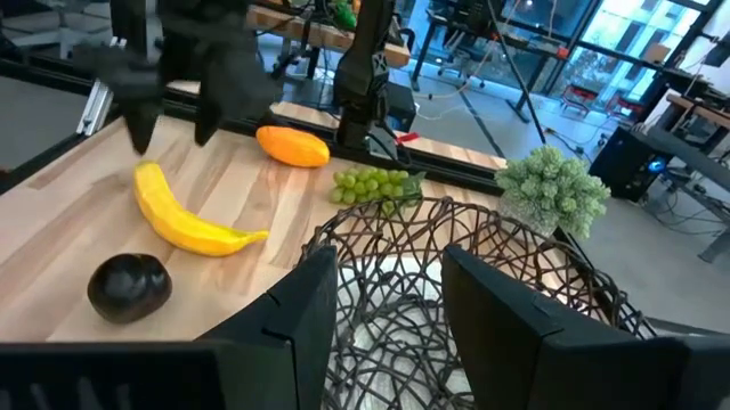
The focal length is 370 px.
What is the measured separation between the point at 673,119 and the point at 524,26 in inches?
63.27

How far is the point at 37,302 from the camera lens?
0.305 m

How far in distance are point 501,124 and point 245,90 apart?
12.529 feet

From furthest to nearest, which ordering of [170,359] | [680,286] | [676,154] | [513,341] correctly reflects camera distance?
[676,154] > [680,286] > [513,341] > [170,359]

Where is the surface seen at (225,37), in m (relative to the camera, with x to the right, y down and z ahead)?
(-0.117, -0.142, 0.315)

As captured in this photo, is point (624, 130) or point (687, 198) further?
point (687, 198)

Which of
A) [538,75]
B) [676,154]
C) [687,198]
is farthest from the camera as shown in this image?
[538,75]

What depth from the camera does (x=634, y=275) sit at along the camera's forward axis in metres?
2.143

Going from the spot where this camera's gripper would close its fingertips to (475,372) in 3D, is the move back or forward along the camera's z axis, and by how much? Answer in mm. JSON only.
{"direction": "back", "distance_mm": 26}

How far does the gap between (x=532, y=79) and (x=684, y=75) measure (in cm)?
130.5

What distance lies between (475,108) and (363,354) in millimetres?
3989

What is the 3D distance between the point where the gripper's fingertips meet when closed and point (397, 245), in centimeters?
28.5

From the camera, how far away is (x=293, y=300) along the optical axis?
0.236 ft

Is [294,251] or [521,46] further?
[521,46]

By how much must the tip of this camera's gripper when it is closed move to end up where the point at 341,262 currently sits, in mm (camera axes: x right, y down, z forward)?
(-30, 39, 251)

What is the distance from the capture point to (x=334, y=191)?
1.745 feet

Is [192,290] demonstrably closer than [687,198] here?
Yes

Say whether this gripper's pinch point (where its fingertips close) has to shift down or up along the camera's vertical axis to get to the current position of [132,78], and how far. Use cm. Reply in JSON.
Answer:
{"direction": "up", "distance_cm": 11.7}

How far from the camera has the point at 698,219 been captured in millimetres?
3054

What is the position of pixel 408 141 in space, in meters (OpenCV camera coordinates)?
(0.097, -0.129, 0.777)

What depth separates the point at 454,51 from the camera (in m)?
3.980

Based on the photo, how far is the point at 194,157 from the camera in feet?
1.752

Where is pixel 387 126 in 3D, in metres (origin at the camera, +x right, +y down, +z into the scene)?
(0.044, -0.134, 0.654)

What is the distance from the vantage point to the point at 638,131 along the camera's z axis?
9.928 ft

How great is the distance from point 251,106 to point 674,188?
3968 mm

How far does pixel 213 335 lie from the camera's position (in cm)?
6.1

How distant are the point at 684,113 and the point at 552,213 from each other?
3450 millimetres
